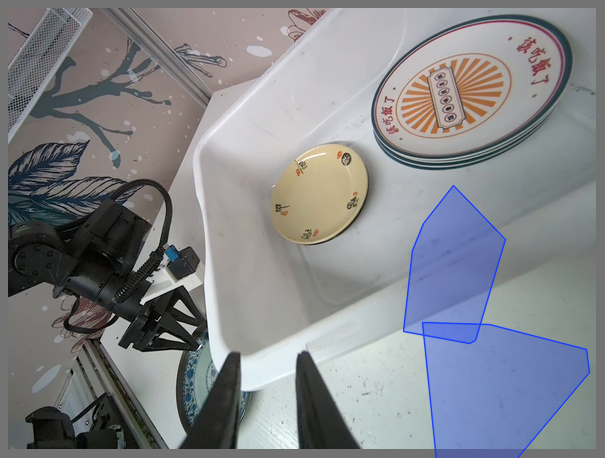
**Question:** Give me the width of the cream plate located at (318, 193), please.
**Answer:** About 151 mm.

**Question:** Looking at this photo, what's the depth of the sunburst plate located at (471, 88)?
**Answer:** About 291 mm.

